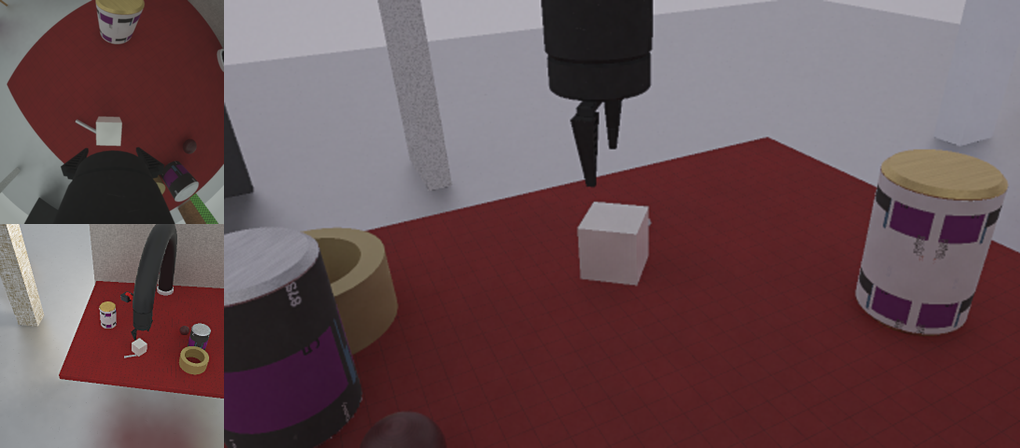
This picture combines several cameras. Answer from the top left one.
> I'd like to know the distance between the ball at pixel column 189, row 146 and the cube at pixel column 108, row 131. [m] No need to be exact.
The distance is about 0.22 metres.
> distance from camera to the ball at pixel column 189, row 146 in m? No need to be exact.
0.21 metres from the camera.
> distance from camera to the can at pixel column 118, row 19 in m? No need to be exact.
Somewhere near 0.11 metres.
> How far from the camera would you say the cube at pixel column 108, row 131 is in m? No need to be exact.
I'd say 0.19 metres.
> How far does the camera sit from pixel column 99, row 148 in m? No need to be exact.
It's 0.24 metres away.
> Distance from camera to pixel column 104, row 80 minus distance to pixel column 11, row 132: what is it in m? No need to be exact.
Looks like -0.74 metres.
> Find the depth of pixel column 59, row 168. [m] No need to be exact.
About 1.04 metres from the camera.
